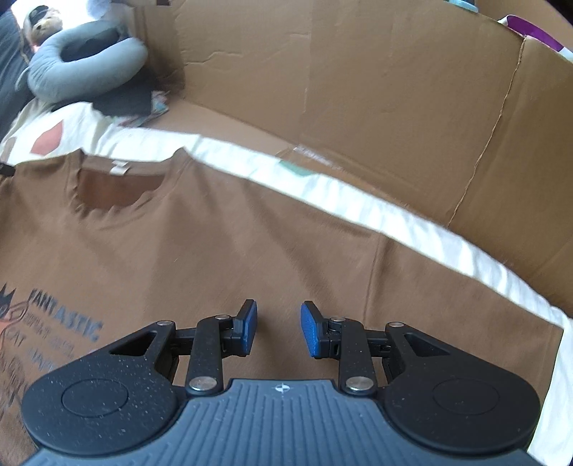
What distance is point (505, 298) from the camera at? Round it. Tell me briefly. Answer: Looks like 16 cm.
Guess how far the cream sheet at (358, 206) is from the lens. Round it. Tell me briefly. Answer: Depth: 24 cm.
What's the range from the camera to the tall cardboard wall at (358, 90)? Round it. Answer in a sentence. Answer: The tall cardboard wall at (358, 90) sits about 23 cm away.
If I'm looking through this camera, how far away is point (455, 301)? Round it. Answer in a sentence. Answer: It's 17 cm away.
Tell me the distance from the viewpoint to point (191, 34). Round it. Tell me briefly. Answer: About 33 cm from the camera.
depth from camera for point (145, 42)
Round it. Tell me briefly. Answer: About 38 cm.
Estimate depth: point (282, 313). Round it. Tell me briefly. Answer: Maybe 17 cm.
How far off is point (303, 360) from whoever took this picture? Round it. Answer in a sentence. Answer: Its depth is about 15 cm.
